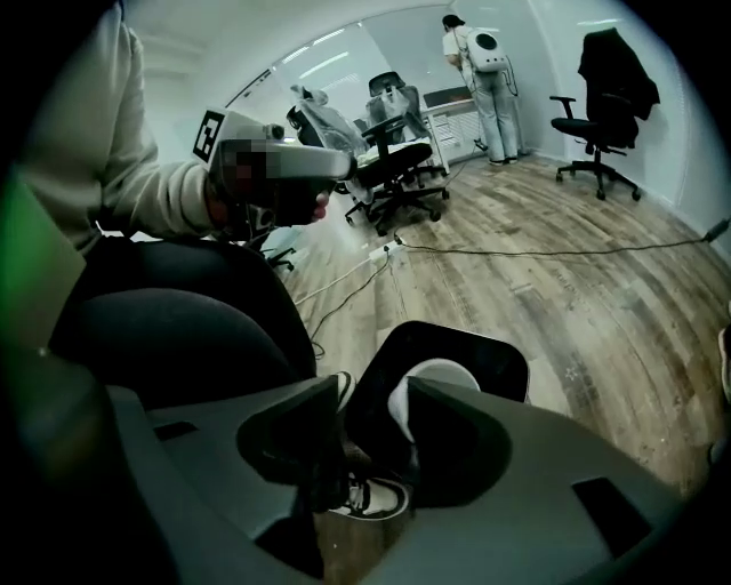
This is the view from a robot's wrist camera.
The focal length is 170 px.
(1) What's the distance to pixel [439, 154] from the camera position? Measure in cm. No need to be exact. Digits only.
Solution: 169
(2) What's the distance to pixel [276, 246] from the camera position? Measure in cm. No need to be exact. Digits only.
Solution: 208
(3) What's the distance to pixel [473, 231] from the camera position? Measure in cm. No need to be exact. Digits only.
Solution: 81
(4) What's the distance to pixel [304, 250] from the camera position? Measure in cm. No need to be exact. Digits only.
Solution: 183
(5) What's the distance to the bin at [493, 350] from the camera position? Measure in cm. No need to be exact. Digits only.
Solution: 22
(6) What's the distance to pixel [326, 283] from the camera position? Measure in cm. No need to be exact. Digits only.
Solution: 110
